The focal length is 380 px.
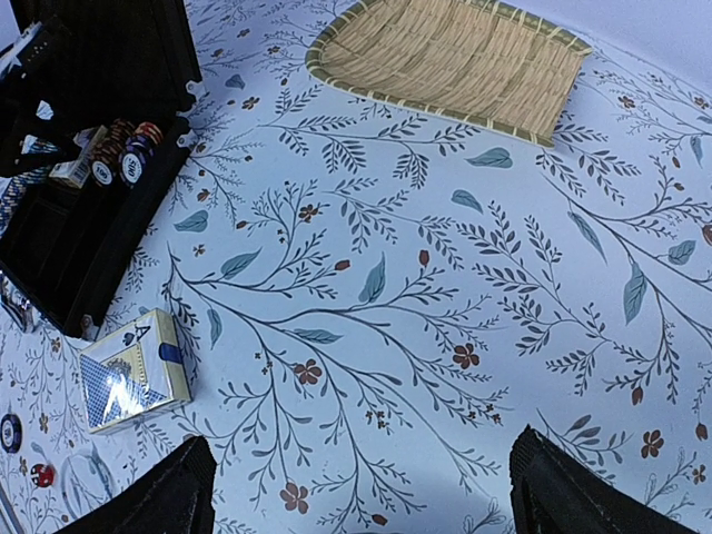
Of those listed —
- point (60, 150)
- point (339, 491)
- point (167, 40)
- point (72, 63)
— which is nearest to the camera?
point (339, 491)

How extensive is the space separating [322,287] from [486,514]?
164mm

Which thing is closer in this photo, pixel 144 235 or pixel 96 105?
pixel 144 235

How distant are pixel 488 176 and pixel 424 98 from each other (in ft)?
0.241

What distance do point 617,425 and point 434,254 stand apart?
0.151m

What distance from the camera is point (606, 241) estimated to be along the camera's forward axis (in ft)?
0.667

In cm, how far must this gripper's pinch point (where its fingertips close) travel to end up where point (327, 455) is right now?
11.5

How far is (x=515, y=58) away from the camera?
0.251 m

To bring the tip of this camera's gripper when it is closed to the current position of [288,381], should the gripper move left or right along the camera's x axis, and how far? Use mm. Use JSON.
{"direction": "left", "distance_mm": 42}

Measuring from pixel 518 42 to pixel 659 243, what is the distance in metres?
0.189

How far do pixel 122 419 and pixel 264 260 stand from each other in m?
0.148

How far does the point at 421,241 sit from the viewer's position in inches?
9.07

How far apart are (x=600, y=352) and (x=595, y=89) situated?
214mm

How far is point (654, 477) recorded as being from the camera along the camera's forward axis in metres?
0.145

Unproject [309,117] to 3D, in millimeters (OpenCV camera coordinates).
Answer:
(-39, -120, 291)

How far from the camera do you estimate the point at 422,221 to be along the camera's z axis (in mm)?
235

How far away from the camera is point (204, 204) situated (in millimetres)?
280

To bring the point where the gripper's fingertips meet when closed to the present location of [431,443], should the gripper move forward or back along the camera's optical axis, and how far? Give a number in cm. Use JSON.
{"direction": "forward", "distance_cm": 9.1}

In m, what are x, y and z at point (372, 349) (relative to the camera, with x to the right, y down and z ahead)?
(0.008, 0.048, 0.211)

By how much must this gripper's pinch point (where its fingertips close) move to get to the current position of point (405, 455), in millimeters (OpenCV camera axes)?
(24, 50, 91)

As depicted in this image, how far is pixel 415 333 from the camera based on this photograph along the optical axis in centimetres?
21.0

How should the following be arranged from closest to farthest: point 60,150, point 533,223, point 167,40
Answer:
point 533,223, point 167,40, point 60,150

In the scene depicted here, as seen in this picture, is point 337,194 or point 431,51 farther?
point 431,51

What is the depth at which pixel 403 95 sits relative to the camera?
254 mm

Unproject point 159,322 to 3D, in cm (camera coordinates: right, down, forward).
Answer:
(-13.1, 3.8, 22.6)

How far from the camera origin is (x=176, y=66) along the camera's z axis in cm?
25.8

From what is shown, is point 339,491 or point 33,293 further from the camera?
point 33,293
